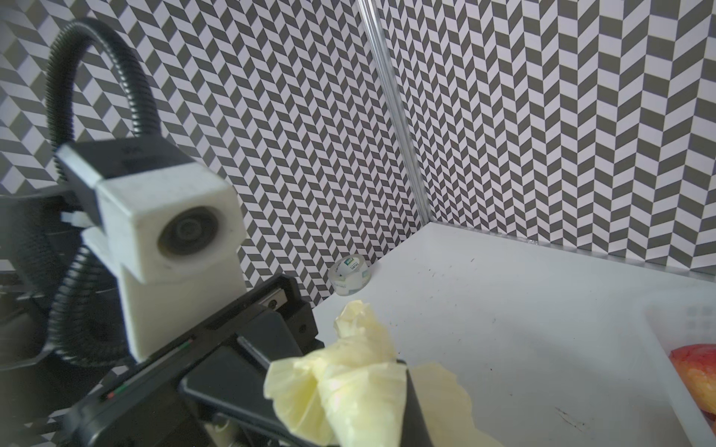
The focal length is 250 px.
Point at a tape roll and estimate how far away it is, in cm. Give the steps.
Pixel: (349, 273)
Edge pixels: (332, 283), (367, 265)
Size in the image = √((367 − 332)² + (283 − 265)²) = 39 px
Real size ≈ 9.8 cm
Distance from the camera = focal length × real size ÷ size in the image = 250 × 9.8 ÷ 39 = 62.8 cm
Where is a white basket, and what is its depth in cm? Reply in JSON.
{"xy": [675, 319], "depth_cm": 23.8}
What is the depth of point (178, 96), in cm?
47.7
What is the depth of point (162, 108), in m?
0.468
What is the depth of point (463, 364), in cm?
37.2
